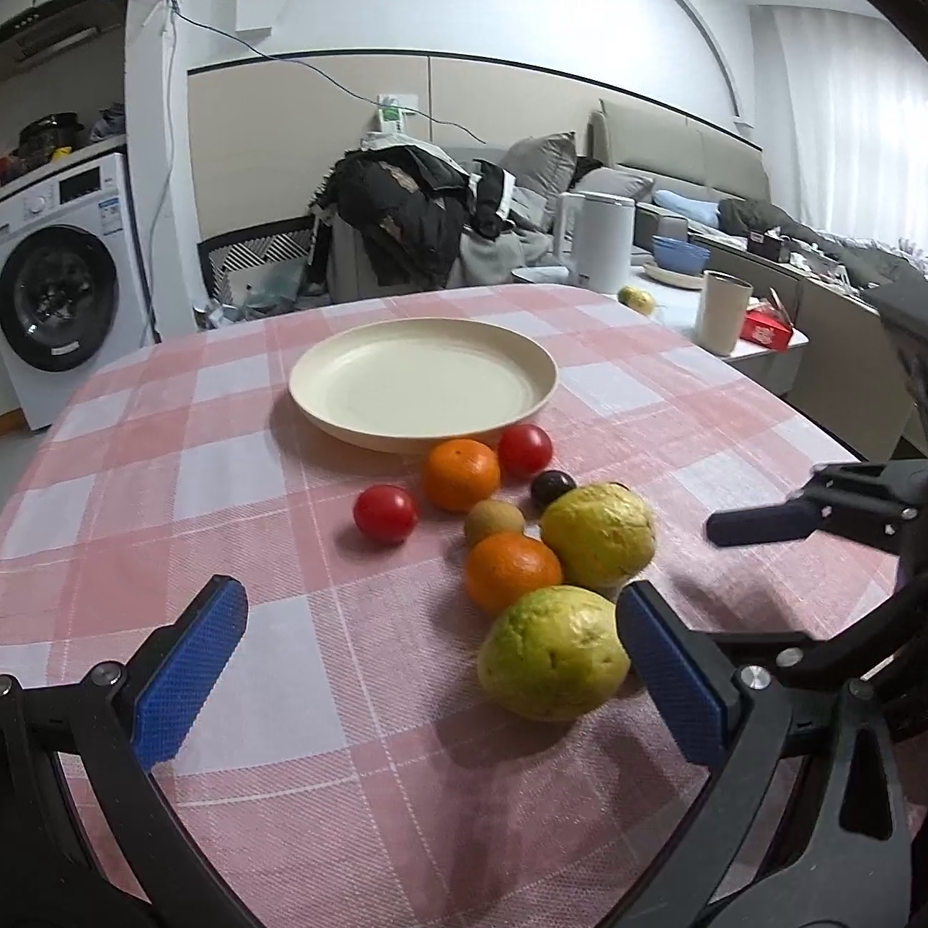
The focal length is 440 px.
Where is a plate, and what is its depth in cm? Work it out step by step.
Location: (404, 385)
Opposite edges: (293, 398), (558, 371)
Size in the image = √((558 − 293)² + (398 − 371)²) = 266 px
Physical size ≈ 19.7 cm
Depth = focal length × physical size / size in the image = 440 × 19.7 / 266 = 32.6 cm
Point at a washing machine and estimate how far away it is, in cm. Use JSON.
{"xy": [80, 311], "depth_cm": 112.5}
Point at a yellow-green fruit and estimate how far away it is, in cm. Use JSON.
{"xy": [552, 659], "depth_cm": 12.5}
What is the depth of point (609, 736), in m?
0.134
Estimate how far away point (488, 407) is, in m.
0.321
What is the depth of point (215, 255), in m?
1.628
